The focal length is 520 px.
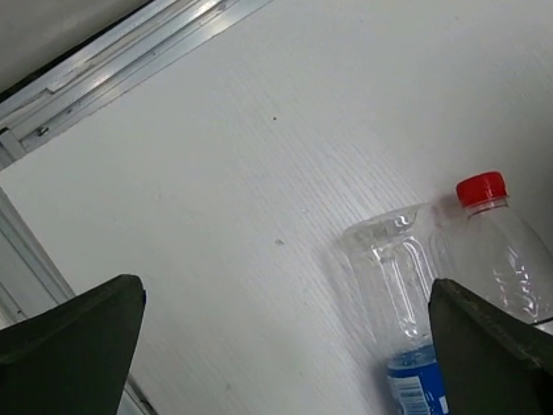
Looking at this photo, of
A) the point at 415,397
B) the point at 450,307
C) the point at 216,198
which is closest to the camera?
the point at 450,307

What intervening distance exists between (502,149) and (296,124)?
15.8 cm

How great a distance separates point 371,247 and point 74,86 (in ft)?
0.83

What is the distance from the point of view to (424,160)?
1.255 ft

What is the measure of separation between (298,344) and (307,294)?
35 mm

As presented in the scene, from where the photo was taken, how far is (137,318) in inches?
5.98

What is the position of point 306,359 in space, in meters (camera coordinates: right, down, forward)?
(0.020, 0.104, 0.349)

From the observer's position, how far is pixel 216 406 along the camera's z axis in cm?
33.9

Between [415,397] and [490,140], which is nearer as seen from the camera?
[415,397]

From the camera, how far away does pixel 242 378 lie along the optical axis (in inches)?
13.56

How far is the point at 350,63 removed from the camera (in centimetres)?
39.6

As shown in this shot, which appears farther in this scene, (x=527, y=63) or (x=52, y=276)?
(x=527, y=63)

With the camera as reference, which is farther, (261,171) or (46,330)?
(261,171)

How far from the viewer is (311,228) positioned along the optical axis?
36.8 centimetres

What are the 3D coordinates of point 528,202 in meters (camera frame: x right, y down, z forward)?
(0.190, -0.004, 0.380)

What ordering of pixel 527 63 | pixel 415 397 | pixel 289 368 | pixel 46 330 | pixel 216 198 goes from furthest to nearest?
pixel 527 63 > pixel 216 198 > pixel 289 368 > pixel 415 397 > pixel 46 330

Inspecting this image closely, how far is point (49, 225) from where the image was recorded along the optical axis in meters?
0.36

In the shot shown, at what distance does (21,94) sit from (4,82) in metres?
0.02

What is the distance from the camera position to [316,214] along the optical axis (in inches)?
14.58

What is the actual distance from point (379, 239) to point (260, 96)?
145 mm

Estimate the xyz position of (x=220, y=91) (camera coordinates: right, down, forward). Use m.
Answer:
(-0.041, -0.085, 0.386)

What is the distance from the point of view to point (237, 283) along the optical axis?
1.173 feet

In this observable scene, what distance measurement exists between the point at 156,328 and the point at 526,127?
12.28 inches
